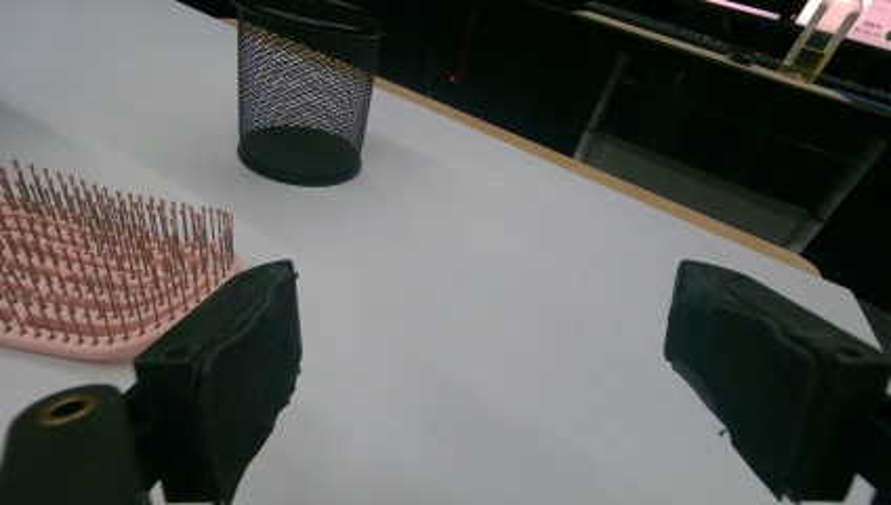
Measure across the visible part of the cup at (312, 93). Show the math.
Real size ~ 7.9 cm
Edge pixels: (238, 93), (370, 93)
Size in pixels = 370 - 238 = 132 px
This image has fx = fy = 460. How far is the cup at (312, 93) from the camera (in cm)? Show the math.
Distance from the camera = focal length * real size / size in pixels = 460 * 7.9 / 132 = 27.5 cm
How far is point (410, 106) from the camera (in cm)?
47.7
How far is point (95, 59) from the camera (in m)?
0.374
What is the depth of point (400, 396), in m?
0.181
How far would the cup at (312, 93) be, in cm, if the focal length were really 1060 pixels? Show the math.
Distance from the camera = focal length * real size / size in pixels = 1060 * 7.9 / 132 = 63.4 cm
